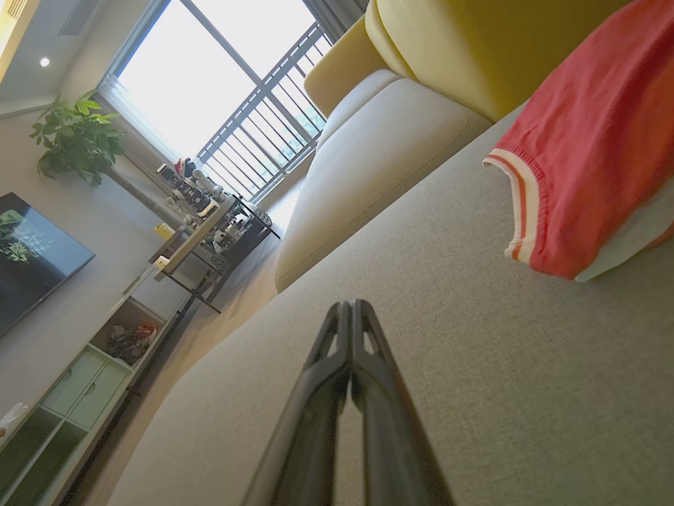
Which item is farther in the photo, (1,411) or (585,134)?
(1,411)

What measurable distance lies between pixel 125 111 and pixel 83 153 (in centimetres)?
73.6

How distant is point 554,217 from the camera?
18.7 centimetres

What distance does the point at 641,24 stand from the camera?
0.191 m

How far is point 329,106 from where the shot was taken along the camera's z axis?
2.589 m

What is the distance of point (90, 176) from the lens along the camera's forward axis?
3.159 metres

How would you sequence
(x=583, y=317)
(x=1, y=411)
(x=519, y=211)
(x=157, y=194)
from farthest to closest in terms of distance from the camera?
(x=157, y=194) → (x=1, y=411) → (x=519, y=211) → (x=583, y=317)

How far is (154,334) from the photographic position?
2490 mm

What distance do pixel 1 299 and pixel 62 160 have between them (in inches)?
56.81

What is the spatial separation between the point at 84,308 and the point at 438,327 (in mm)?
2991

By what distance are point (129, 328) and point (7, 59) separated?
2355mm

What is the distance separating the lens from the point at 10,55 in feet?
8.753

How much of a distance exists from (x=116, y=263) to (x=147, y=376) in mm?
990

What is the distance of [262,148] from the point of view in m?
3.710

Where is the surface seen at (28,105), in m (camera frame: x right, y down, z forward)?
(-2.840, -1.363, 3.166)

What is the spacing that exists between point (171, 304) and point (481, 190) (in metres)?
2.752

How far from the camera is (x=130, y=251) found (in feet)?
10.075

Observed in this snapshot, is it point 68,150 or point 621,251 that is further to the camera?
point 68,150

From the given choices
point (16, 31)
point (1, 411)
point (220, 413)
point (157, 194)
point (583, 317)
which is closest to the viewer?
point (583, 317)

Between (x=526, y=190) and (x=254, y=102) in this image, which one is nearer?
(x=526, y=190)

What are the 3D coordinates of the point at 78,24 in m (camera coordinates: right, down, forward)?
(-2.290, -2.020, 3.030)

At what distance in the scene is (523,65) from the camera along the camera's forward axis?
0.505 meters

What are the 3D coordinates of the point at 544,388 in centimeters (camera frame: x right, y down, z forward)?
(10.2, 6.7, 16.7)
